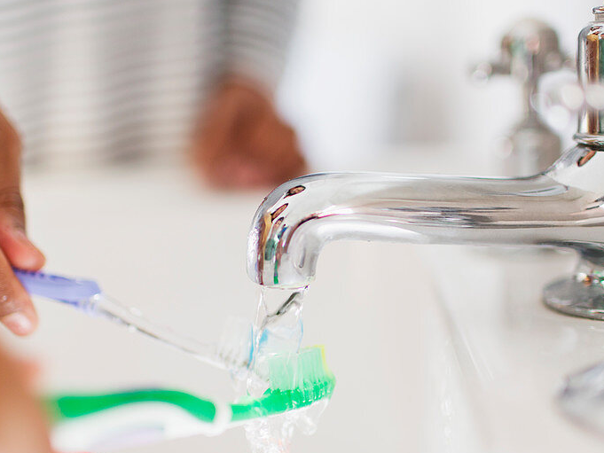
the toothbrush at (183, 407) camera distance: 467 mm.
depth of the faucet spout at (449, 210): 482 mm.
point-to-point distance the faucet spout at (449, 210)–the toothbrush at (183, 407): 119 mm.
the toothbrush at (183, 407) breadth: 15 mm.
